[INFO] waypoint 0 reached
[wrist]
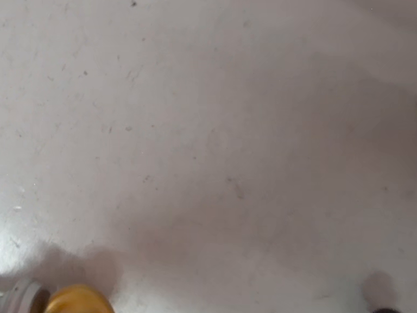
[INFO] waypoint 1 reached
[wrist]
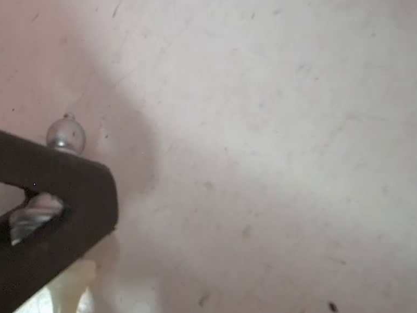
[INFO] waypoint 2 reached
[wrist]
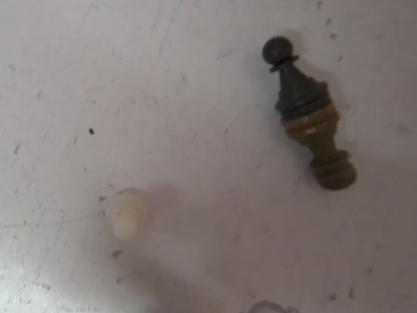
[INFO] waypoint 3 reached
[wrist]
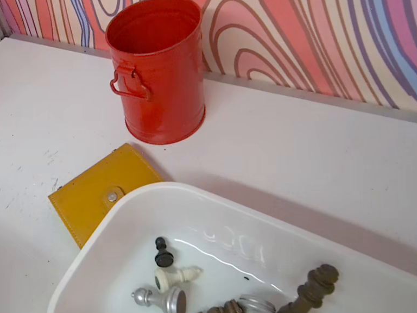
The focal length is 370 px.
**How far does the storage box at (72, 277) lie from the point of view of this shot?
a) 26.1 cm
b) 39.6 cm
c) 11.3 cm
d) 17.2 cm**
a

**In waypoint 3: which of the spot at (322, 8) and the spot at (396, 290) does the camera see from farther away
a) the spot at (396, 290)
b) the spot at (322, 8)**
b

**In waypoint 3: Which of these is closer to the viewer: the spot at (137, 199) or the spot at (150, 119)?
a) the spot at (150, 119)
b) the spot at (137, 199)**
b

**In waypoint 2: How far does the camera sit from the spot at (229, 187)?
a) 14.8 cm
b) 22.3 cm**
a

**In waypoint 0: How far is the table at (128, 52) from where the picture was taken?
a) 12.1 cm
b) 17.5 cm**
a

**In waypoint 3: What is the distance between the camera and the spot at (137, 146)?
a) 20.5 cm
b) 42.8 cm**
b

